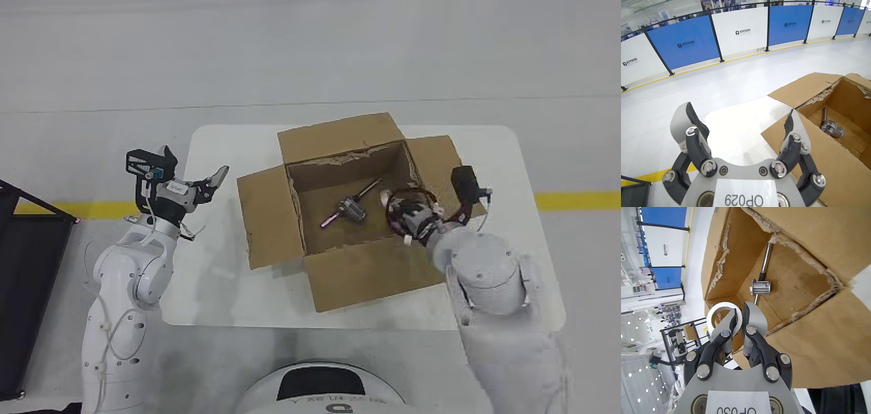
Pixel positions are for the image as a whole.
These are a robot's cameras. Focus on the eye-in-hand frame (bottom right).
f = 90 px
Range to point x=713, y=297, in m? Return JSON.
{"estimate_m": 0.38}
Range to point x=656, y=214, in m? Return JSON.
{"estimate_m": 1.75}
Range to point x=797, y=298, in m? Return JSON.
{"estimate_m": 0.25}
